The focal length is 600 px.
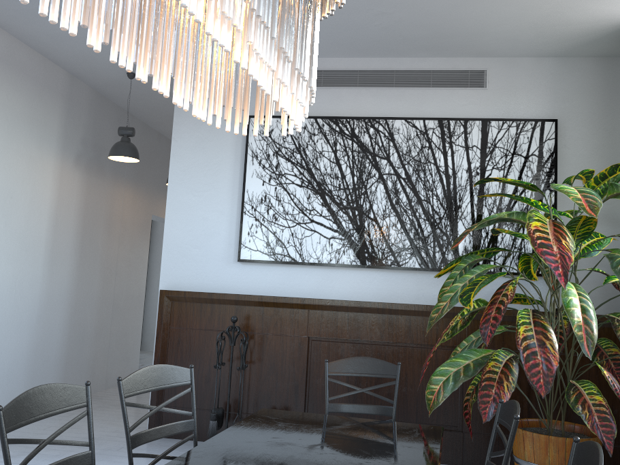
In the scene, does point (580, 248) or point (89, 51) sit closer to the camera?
point (580, 248)

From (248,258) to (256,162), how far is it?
2.72ft

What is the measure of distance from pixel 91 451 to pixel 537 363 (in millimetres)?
2208

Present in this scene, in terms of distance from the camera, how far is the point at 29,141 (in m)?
5.47

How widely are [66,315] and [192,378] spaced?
4.09 m

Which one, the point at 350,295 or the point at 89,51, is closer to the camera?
the point at 350,295

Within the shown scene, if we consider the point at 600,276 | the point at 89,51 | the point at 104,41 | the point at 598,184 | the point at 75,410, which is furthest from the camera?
the point at 75,410

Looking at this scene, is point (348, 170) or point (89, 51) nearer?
point (348, 170)

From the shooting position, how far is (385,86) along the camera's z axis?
5.53 m

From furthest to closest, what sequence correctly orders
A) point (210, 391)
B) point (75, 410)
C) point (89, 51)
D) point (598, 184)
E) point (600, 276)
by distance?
1. point (75, 410)
2. point (89, 51)
3. point (210, 391)
4. point (600, 276)
5. point (598, 184)

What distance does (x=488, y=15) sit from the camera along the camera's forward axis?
426 centimetres

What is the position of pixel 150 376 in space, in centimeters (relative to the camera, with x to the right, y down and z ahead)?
(-65, 58, 247)

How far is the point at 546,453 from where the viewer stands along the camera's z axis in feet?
11.6

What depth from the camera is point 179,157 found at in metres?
5.35

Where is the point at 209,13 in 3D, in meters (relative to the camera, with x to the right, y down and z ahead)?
(-0.16, -0.34, 0.93)

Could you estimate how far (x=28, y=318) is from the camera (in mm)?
5598

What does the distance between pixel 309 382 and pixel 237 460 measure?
292cm

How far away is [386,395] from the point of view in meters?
4.88

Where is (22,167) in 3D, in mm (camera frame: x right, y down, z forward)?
(-2557, -577, 5393)

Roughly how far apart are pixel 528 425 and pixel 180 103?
3530 millimetres

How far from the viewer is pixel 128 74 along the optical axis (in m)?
5.91

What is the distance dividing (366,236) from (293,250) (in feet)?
2.04

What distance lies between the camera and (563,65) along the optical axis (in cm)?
492
